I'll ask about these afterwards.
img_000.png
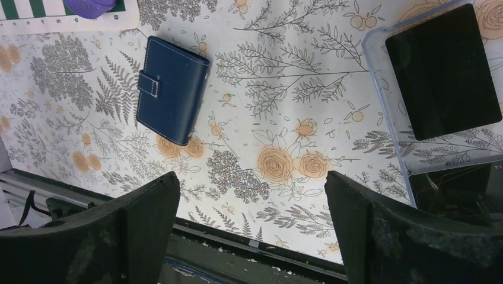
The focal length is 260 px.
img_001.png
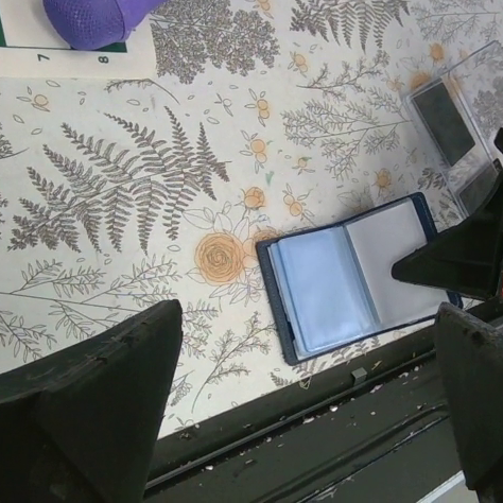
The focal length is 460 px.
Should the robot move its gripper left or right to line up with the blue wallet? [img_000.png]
Left
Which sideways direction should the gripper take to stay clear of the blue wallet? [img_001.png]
Left
